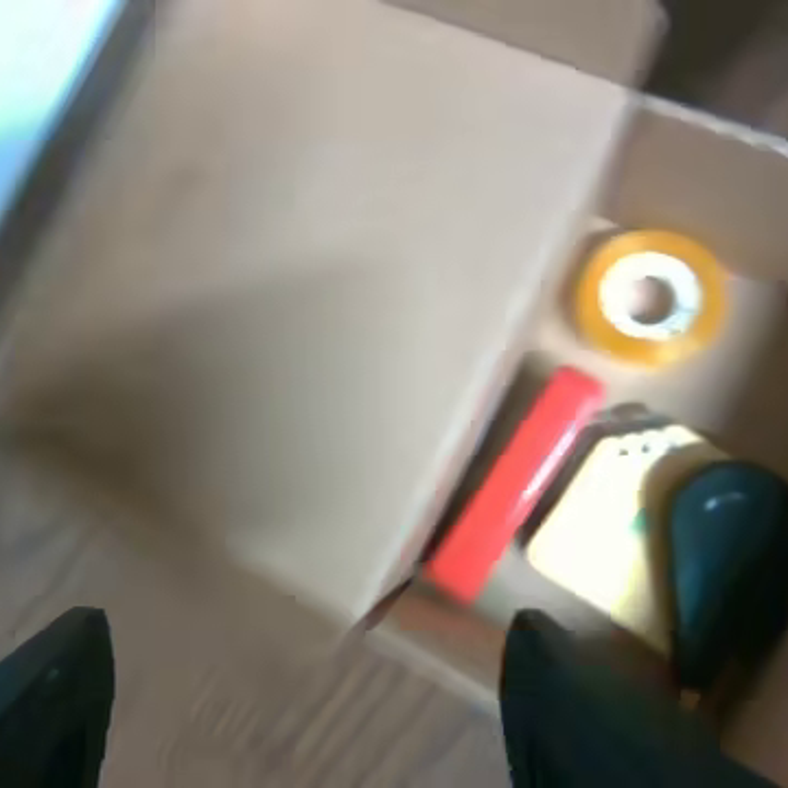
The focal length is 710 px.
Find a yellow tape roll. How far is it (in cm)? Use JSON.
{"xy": [653, 296], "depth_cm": 29.5}
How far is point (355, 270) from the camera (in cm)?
23.7
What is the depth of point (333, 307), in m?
0.238
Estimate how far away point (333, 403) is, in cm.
23.4
